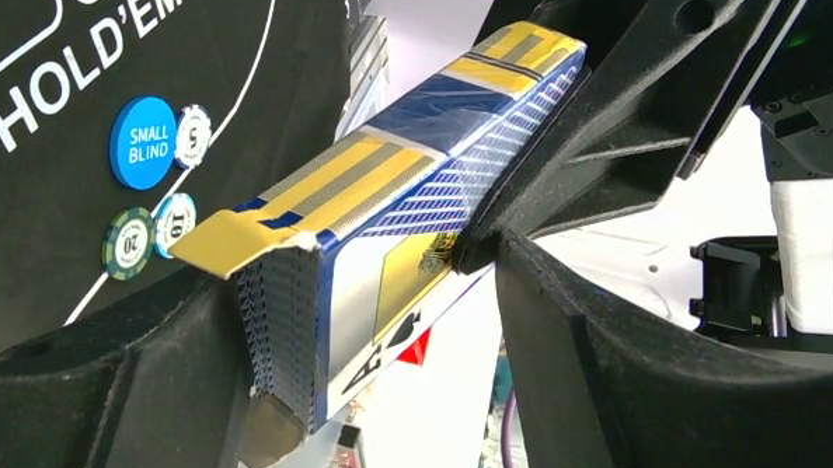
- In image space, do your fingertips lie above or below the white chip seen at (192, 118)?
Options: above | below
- below
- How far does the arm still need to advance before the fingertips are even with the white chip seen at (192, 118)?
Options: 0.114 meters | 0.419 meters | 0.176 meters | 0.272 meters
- 0.176 meters
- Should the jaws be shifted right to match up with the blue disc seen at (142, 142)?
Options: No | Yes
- No
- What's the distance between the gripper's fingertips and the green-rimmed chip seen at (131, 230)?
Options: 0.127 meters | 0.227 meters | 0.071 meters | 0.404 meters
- 0.227 meters
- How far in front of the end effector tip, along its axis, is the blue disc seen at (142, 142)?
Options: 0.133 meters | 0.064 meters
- 0.133 meters
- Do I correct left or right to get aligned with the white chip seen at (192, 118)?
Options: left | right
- left
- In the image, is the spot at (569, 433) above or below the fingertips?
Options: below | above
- below
